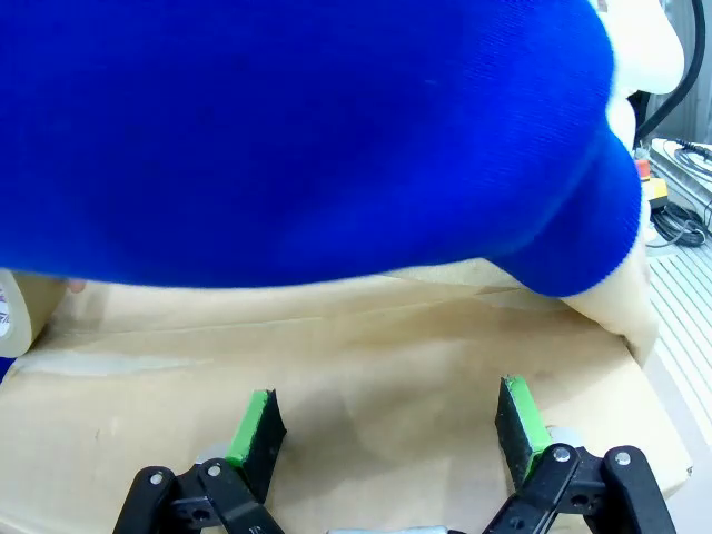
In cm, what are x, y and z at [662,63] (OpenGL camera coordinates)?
(43.3, 29.6, -39.3)

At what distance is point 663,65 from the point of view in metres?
0.394

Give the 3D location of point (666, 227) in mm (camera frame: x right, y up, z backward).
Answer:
(608, 89, -620)

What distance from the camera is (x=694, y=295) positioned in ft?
1.603

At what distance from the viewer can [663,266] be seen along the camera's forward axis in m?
0.554

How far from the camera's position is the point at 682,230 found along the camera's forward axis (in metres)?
0.605

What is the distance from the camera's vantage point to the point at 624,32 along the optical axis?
1.334 feet

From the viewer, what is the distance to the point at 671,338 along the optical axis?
1.426ft

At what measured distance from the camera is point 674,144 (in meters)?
0.739

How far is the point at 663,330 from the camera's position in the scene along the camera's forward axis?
0.449m

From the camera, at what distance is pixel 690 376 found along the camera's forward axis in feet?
1.252
